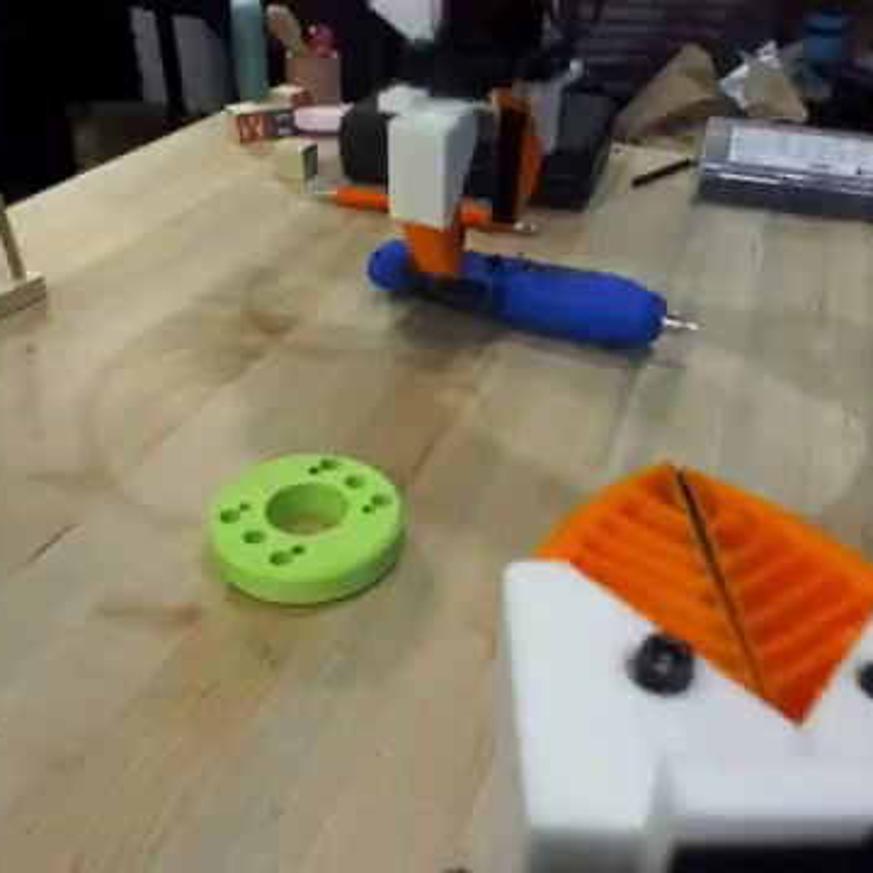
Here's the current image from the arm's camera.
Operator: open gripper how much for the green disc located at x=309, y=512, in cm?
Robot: 9
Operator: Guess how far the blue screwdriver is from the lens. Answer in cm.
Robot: 55
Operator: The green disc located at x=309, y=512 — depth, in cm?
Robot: 42
